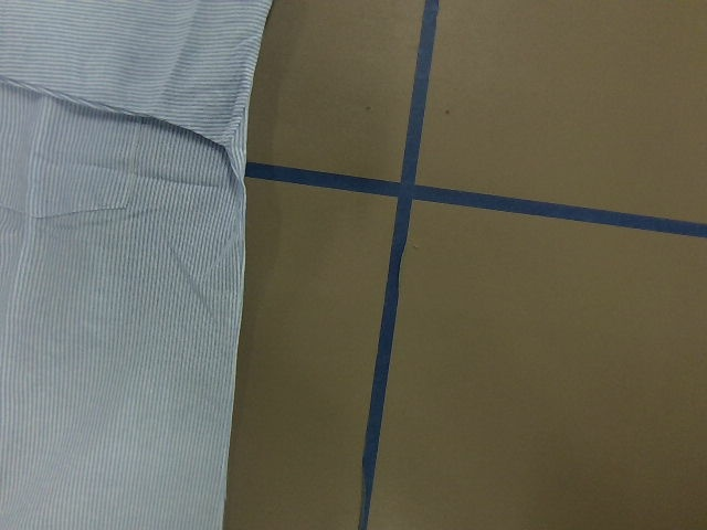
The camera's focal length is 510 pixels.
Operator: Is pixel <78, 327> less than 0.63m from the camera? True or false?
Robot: True
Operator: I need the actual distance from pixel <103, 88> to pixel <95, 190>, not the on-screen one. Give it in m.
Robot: 0.064m
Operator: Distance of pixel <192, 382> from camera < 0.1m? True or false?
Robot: False
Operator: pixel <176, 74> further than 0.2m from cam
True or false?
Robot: True
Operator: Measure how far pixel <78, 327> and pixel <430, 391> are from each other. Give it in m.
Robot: 0.238m
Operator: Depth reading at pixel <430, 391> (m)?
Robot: 0.357m
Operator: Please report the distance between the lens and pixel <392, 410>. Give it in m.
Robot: 0.356m
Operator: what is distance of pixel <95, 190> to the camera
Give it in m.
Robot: 0.327m
